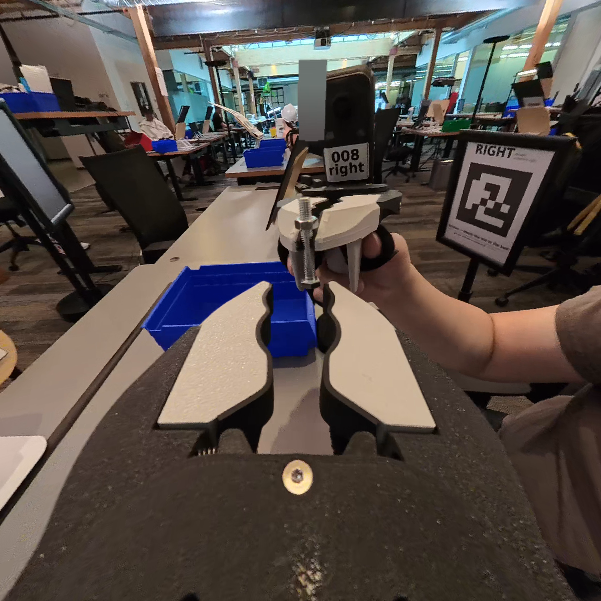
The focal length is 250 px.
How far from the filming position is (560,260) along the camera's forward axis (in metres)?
1.549

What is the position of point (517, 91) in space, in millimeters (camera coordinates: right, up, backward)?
(1833, 1762, -2126)

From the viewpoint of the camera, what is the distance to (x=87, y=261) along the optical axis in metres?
2.221

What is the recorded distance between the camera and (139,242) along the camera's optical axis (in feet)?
4.143

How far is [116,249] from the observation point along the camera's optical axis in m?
2.689

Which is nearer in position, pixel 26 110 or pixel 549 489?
pixel 549 489

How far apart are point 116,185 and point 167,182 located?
4528 mm

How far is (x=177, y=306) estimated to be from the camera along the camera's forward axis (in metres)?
0.530

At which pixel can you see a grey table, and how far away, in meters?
(97, 341), 0.546 meters

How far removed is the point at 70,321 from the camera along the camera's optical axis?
1.734 metres

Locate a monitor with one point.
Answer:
(29, 175)

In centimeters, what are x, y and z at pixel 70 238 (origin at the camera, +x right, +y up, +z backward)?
(-190.3, 51.1, -208.4)

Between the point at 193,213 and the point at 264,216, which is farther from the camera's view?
the point at 193,213

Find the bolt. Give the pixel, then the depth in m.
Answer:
(305, 250), 0.123 m

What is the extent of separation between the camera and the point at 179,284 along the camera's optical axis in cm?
54.8

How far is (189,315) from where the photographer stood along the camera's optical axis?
1.887ft

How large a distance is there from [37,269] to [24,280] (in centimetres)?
19.8

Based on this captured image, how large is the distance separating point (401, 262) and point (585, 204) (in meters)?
1.662

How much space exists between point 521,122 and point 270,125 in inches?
163.19

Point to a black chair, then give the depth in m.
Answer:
(136, 195), 1.281 m

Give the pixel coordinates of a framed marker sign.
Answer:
(497, 198)

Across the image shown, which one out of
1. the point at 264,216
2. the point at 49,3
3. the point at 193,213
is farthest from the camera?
the point at 49,3

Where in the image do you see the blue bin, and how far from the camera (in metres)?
[211,292], 0.618 metres
